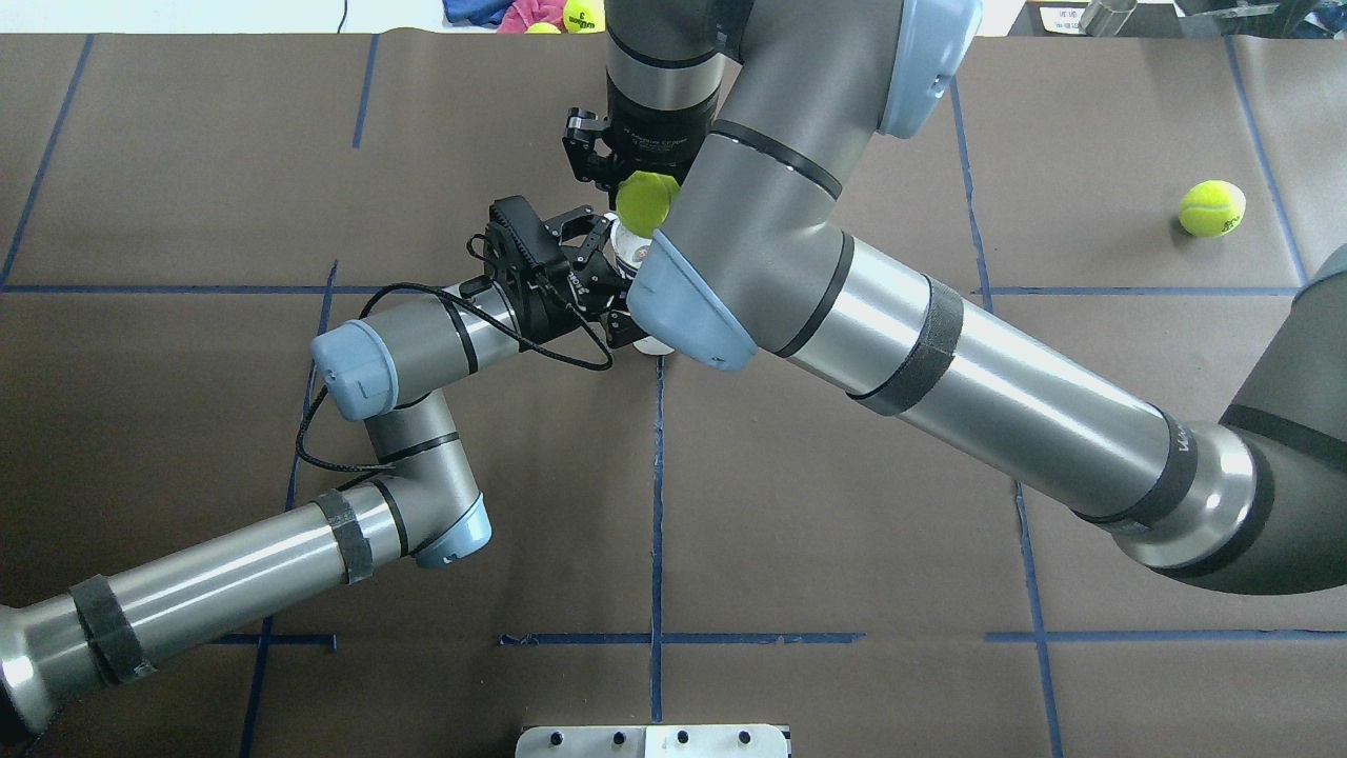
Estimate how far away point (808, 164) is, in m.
0.350
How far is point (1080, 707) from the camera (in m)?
0.735
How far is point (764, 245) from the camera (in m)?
0.357
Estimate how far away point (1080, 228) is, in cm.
93.3
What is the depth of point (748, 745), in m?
0.708
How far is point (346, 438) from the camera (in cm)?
82.6
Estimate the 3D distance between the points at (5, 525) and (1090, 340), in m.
1.233
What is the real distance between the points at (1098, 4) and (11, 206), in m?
1.499
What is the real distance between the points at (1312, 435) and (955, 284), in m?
0.504
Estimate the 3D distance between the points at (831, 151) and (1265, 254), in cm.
88.4
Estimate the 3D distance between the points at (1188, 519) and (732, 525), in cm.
45.2
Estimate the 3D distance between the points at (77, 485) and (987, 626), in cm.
98.6
